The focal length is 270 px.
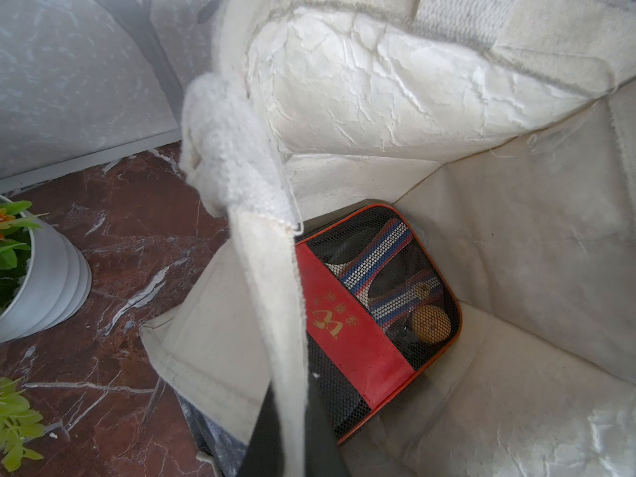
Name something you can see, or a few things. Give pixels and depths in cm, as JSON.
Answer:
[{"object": "flower pot", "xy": [46, 280], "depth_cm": 22.0}]

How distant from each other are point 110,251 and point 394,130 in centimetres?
36.2

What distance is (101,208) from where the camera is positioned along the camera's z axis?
0.33 m

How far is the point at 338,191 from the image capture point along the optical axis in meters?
0.27

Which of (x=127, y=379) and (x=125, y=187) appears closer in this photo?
(x=127, y=379)

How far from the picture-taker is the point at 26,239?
21.9 centimetres

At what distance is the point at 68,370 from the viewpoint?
0.28 meters

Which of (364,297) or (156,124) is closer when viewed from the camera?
(364,297)

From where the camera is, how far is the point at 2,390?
19.1 cm

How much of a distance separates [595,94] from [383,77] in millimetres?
99

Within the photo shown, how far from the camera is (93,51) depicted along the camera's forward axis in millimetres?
266

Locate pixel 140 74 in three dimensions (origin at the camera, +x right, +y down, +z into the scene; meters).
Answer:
(-0.220, -0.190, 0.310)

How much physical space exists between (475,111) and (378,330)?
0.678ft

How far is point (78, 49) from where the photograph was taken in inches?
10.10

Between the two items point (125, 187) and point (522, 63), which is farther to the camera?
point (125, 187)

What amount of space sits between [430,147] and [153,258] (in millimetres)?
334

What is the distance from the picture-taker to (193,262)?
339mm

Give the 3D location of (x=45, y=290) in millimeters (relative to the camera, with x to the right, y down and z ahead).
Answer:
(-249, 44, 222)
